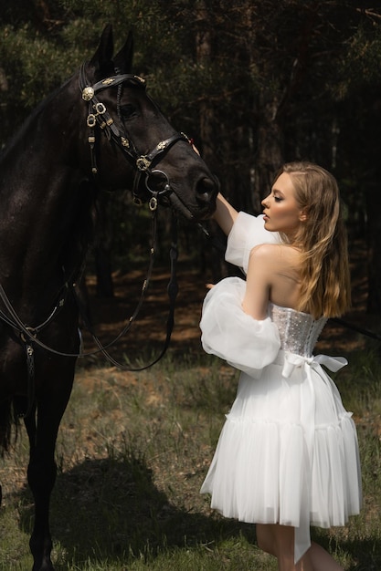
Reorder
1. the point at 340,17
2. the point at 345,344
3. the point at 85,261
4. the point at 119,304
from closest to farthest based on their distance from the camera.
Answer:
the point at 85,261 → the point at 340,17 → the point at 345,344 → the point at 119,304

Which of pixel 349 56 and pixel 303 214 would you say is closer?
pixel 303 214

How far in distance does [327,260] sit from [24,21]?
7542mm

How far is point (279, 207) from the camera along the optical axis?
324cm

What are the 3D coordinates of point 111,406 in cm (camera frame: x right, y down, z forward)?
(-76, 116, 759)

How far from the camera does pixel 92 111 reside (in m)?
3.58

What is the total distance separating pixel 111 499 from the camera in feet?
17.5

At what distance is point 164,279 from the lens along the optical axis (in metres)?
21.5

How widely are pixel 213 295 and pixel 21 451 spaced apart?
136 inches

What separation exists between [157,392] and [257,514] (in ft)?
16.0

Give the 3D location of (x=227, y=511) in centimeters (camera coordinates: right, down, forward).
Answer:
(15, 93, 324)

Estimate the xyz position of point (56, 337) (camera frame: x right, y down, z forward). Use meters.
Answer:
(-0.67, 0.26, 3.95)

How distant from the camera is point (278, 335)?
10.6ft

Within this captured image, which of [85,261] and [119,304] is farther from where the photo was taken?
[119,304]

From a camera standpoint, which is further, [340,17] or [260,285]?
[340,17]

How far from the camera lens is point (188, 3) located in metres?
7.23

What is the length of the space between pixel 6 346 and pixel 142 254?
76.0ft

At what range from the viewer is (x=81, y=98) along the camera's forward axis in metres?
3.64

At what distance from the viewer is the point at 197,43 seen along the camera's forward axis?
891 centimetres

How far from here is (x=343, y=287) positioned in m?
3.31

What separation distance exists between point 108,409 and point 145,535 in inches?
113

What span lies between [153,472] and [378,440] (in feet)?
5.43

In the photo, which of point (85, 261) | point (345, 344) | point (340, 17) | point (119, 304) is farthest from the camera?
point (119, 304)
